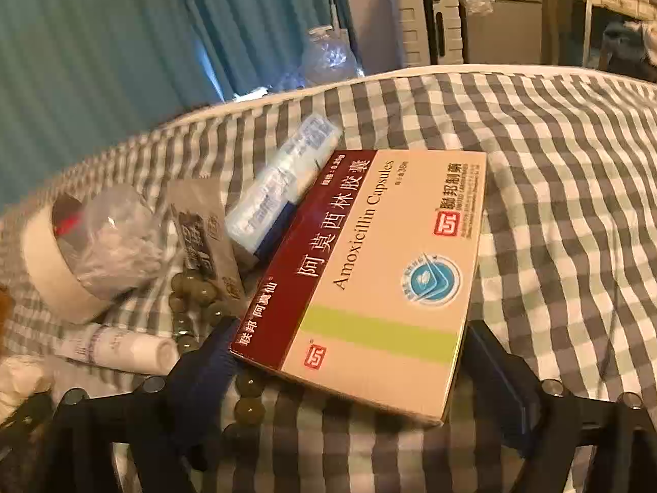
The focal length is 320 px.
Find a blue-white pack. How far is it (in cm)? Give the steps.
Position in the image: (278, 195)
Endpoints: (262, 169), (301, 197)
Size in the image = √((301 − 262)² + (197 − 169)²) = 48 px
Physical size ≈ 1.9 cm
Distance from the camera = focal length × physical size / size in the image = 320 × 1.9 / 48 = 12.7 cm
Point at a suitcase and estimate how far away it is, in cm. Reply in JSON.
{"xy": [425, 21], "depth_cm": 109.1}
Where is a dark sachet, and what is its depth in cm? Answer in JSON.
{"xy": [206, 240], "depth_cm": 11.5}
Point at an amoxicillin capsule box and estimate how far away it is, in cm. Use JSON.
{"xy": [380, 280], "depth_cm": 9.5}
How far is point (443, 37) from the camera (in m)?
1.144
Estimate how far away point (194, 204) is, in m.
0.114
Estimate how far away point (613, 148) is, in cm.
13.7
